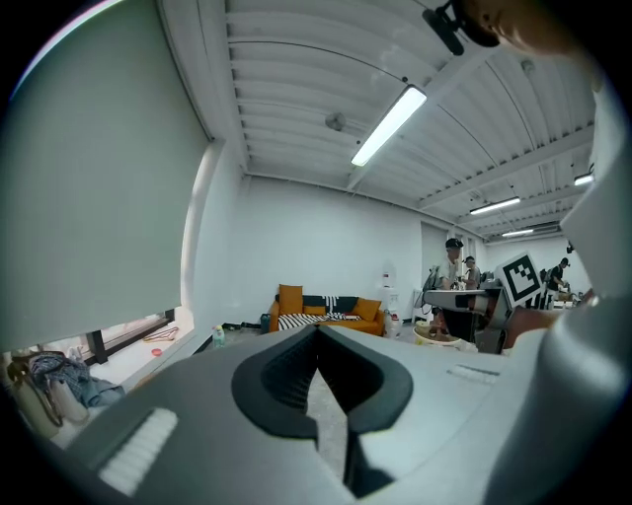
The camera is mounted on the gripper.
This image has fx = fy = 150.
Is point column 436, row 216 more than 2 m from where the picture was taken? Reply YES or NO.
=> YES.
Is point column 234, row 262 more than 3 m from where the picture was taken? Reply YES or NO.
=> NO.
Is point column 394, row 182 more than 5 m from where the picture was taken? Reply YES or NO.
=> NO.
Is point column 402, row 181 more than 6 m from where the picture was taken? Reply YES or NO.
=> NO.
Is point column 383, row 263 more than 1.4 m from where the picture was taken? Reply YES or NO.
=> YES.
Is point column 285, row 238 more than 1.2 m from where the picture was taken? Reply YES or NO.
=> YES.
